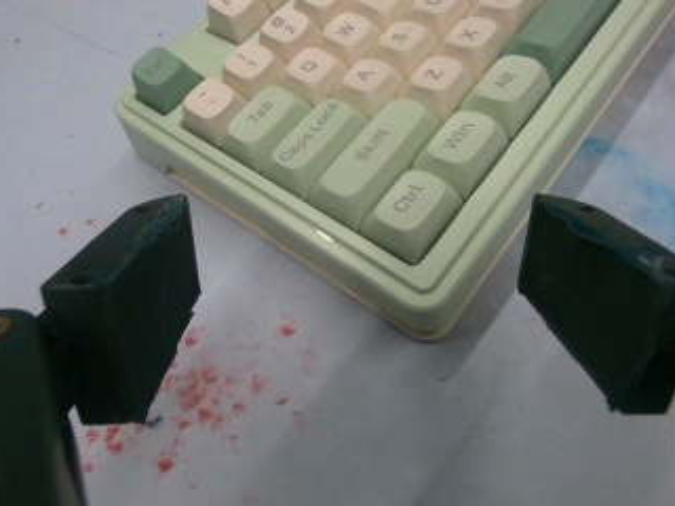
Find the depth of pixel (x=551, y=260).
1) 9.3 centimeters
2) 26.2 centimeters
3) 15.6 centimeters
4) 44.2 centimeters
1
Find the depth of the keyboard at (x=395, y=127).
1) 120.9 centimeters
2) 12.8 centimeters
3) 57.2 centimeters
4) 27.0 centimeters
2
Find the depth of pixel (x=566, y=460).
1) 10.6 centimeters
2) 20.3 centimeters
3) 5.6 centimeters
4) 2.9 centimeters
1
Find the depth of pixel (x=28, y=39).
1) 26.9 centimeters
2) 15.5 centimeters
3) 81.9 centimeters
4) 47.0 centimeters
1
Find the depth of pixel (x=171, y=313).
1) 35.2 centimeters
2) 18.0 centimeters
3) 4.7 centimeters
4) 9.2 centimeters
4
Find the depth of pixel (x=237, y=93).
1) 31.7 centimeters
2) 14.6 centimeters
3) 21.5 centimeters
2
